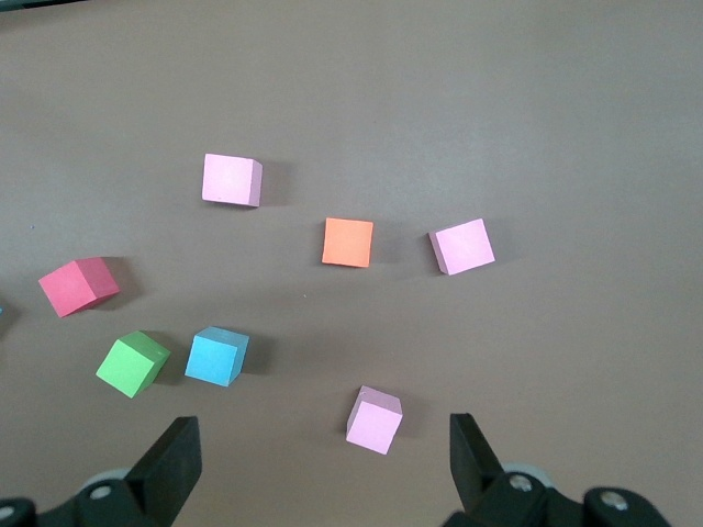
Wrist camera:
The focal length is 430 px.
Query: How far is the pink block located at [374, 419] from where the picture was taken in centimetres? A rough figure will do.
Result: 57 cm
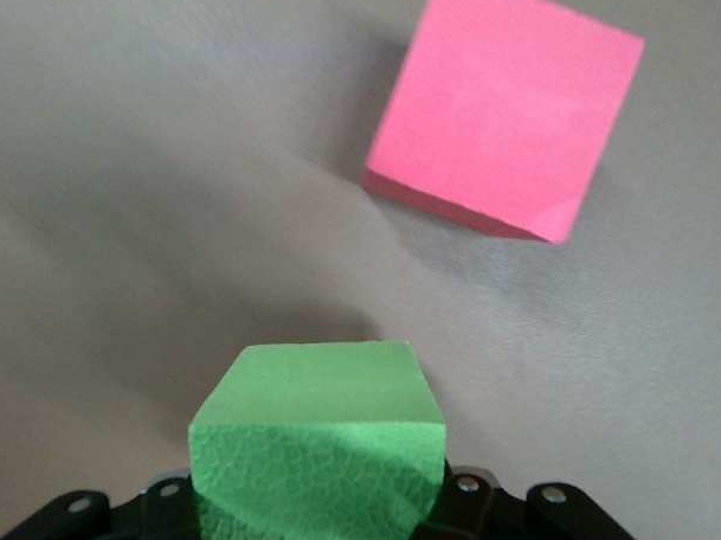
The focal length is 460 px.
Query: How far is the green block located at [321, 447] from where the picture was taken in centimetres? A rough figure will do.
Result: 11 cm
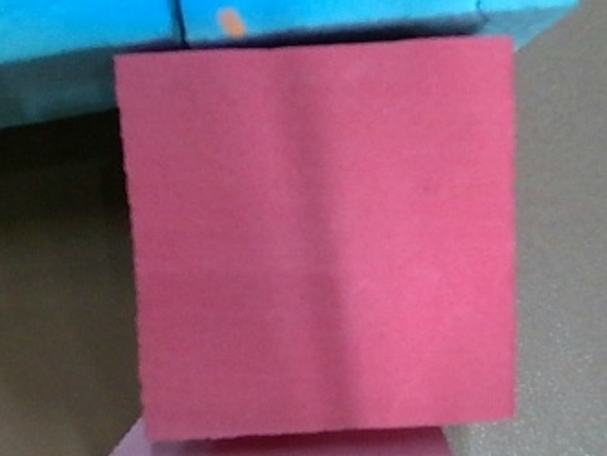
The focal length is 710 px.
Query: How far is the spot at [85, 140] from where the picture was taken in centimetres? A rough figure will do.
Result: 17 cm
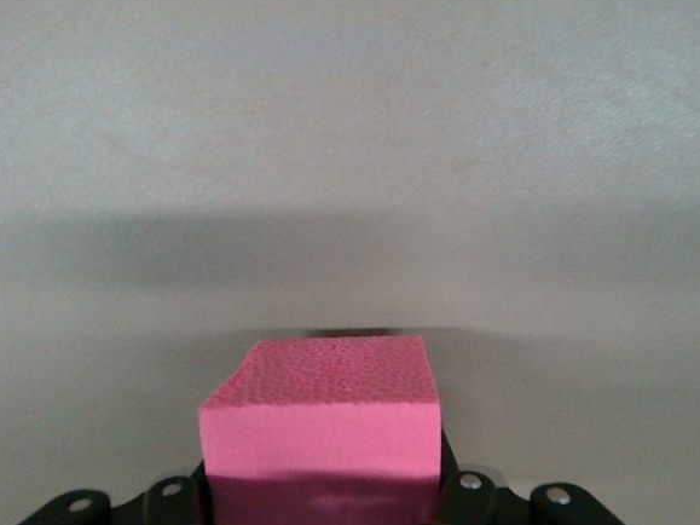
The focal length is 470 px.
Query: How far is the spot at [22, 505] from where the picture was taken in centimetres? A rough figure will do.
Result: 23 cm
